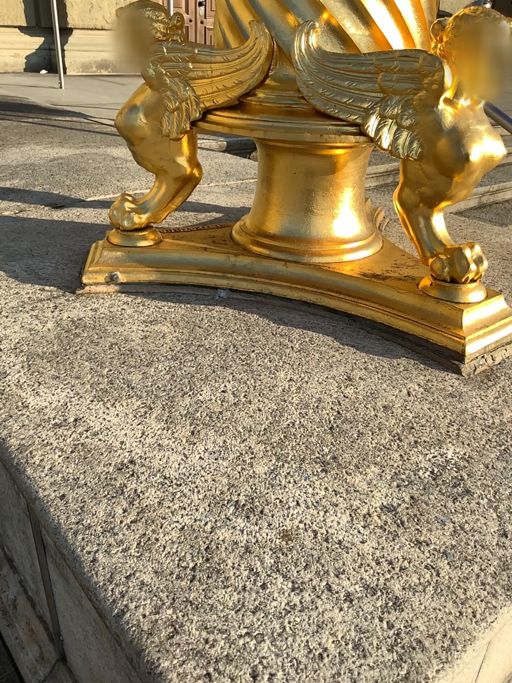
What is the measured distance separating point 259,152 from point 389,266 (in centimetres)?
34

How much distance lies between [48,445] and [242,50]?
67 cm

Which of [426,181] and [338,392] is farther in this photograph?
[426,181]

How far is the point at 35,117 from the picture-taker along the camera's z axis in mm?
2854

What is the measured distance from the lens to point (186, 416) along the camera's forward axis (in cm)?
75

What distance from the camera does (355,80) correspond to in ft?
2.82

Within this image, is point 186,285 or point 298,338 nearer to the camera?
point 298,338

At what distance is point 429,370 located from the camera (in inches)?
34.6

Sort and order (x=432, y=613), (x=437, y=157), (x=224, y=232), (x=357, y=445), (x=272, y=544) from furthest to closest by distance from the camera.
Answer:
(x=224, y=232) → (x=437, y=157) → (x=357, y=445) → (x=272, y=544) → (x=432, y=613)

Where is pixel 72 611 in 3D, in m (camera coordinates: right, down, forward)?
(-0.39, 0.59, 1.21)

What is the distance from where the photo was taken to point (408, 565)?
553 millimetres

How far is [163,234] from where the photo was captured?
1.16m

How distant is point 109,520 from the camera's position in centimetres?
59

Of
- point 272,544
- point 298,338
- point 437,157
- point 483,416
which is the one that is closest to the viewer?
point 272,544

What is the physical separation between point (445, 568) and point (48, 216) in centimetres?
131

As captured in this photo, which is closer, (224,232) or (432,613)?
(432,613)

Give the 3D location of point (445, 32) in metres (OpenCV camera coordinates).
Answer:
(0.27, -0.43, 0.82)

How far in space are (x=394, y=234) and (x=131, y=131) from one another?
70 centimetres

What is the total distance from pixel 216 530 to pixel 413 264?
0.67 meters

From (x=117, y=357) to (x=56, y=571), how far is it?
0.64 metres

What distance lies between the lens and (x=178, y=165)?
108 centimetres

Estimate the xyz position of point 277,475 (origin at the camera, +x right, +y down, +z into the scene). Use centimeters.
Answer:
(3, 16, 66)

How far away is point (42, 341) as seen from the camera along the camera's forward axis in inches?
36.4
